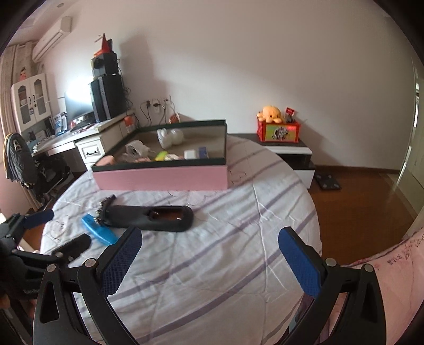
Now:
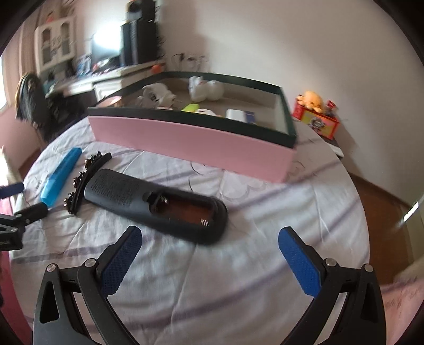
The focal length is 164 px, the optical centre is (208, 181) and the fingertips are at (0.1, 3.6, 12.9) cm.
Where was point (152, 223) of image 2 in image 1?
[151, 226]
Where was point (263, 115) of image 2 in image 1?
[213, 146]
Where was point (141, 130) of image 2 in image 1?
[131, 177]
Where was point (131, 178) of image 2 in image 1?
[133, 206]
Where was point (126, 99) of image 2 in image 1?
[116, 157]
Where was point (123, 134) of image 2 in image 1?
[119, 182]
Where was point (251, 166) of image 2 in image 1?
[204, 183]
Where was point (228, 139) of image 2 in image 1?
[187, 171]
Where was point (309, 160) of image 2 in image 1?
[250, 168]
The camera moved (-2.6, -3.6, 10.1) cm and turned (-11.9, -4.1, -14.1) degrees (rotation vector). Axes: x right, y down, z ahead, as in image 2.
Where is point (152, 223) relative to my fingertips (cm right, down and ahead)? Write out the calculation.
Same point in image 1: (151, 226)
Lens distortion: small
Corrected for the turn = (151, 226) rotated by (11.9, 4.1, 14.1) degrees = (160, 178)
Shift in y = 178 - 223 = -45 px
Pixels from centre = 178 - 181 = -3 px
Depth = (focal length * move down - pixels from centre * move ahead) / shift = (164 * (-3.6) - (-3) * 10.1) / (-45) = (-590.4 - (-30.3)) / (-45) = -560.1 / (-45) = 12.4 cm
Right of the camera ~ -4.6 cm
Down from the camera ~ 3.3 cm
Offset = (right, down, depth) - fingertips = (-4.6, 3.3, 12.4) - (0.1, 3.6, 12.9) = (-4.7, -0.3, -0.5) cm
Between the fingers? maybe
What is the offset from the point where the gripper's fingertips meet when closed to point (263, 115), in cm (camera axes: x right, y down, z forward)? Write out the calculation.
Same point in image 1: (213, 146)
Lens distortion: too large to triangulate
Estimated depth ~ 28.5 cm
Right of the camera ~ 10.5 cm
Down from the camera ~ -12.8 cm
Offset = (right, down, depth) - fingertips = (10.5, -12.8, 28.5) - (0.1, 3.6, 12.9) = (10.4, -16.4, 15.6) cm
Between the fingers? no
